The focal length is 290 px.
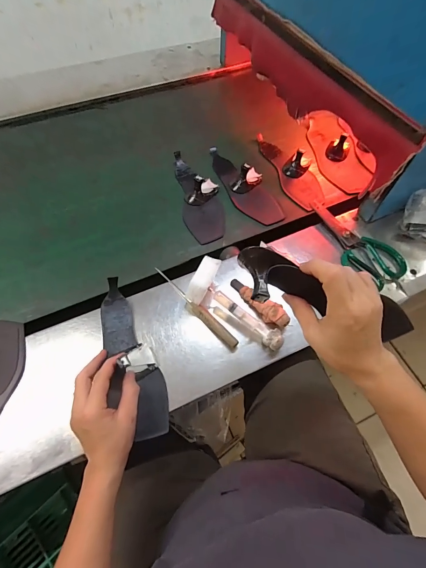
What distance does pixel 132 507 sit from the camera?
415mm

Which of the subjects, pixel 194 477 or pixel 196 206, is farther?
pixel 196 206

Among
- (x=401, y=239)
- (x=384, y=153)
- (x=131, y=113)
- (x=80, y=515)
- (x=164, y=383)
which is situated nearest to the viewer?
(x=80, y=515)

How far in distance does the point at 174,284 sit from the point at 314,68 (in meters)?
0.47

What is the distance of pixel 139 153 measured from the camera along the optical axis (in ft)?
2.25

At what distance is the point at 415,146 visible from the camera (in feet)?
1.41

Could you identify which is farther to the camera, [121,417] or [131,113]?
[131,113]

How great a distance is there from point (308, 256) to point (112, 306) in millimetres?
353

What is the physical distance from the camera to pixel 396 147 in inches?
17.97

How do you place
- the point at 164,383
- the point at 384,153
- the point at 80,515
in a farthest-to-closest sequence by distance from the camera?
the point at 384,153, the point at 164,383, the point at 80,515

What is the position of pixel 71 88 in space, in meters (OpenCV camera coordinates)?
(-0.382, -0.526, 0.780)

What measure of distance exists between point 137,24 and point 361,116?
1618mm

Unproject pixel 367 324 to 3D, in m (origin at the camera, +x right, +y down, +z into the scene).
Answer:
(0.149, 0.039, 0.279)

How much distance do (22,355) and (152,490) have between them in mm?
282

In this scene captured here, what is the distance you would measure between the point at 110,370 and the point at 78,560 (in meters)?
0.19

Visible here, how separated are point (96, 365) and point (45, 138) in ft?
1.95

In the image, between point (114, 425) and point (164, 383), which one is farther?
point (164, 383)

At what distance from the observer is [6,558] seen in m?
0.51

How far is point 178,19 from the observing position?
1.56 meters

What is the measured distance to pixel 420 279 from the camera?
1.737ft

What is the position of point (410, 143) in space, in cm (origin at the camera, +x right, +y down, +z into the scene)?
(29.6, -21.1, 43.5)

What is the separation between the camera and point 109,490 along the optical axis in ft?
1.09

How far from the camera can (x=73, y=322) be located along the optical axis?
47.6 cm
